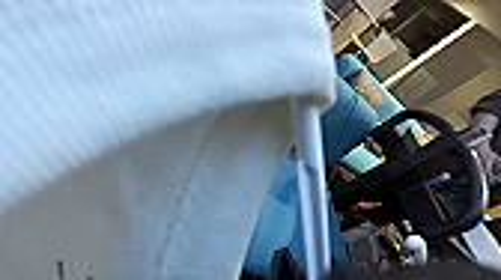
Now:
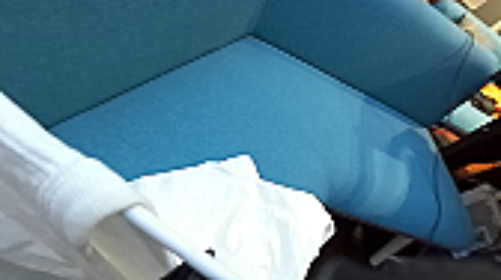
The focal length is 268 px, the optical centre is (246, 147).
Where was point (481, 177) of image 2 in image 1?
[365, 215]
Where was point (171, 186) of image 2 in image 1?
out of view
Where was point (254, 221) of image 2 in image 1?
out of view
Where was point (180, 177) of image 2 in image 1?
out of view
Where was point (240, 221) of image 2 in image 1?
out of view
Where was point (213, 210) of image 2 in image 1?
out of view
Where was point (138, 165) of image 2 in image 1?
out of view
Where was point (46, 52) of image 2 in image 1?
out of view
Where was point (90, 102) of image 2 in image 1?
out of view
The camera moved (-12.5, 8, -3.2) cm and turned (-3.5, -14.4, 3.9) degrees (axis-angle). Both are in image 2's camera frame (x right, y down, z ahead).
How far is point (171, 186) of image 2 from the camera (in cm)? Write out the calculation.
Match in image 1: out of view, so can't triangulate
Estimated depth ≈ 42.9 cm
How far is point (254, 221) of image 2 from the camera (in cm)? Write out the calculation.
Match in image 1: out of view, so can't triangulate
Estimated depth ≈ 46.2 cm
